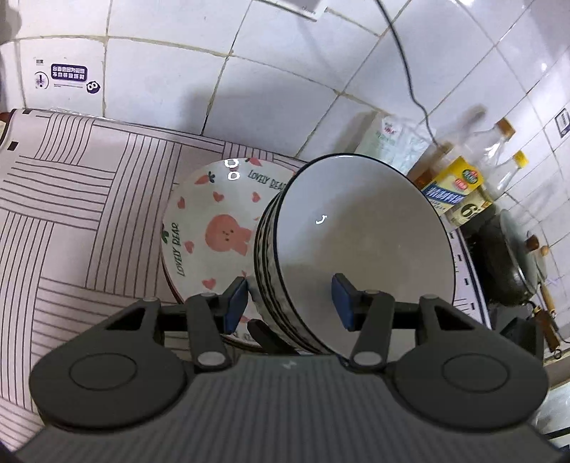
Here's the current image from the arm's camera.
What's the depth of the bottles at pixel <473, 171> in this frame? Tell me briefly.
Maybe 37.4 cm.
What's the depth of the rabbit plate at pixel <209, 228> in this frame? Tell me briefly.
Maybe 26.9 cm.
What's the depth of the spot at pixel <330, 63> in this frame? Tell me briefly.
Maybe 29.3 cm.
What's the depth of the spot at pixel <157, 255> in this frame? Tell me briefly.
Maybe 25.2 cm.
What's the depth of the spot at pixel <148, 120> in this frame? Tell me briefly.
Maybe 32.2 cm.
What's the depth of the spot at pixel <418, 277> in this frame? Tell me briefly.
Maybe 16.3 cm.
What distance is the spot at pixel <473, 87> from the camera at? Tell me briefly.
31.1 cm, roughly.
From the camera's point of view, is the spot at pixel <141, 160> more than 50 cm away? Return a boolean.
false
